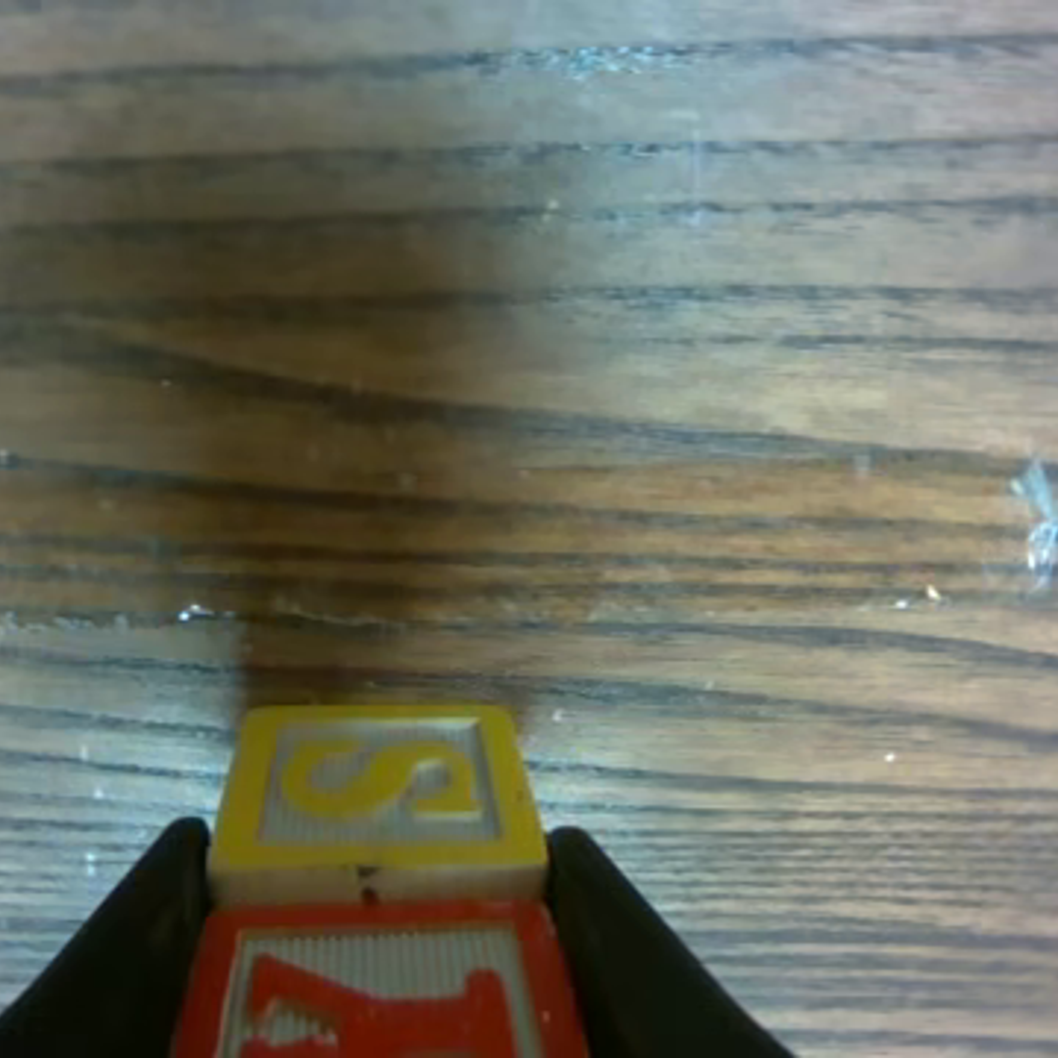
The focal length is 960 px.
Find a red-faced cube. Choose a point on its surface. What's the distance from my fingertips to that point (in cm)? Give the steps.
Where the fingertips would meet: pixel (407, 875), depth ≈ 9.5 cm
Red-faced cube: pixel (321, 980), depth ≈ 7.4 cm
Ahead = object depth − fingertip depth = 7.4 − 9.5 = -2.1 cm
Right of the fingertips ≈ -0.7 cm
Down from the fingertips ≈ 0.1 cm
Straight-line distance = √(ahead² + right² + down²) = √((-2.1)² + (-0.7)² + 0.1²) = 2.2 cm
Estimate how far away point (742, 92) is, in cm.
9.3
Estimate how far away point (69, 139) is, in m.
0.093
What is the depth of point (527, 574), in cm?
10.7
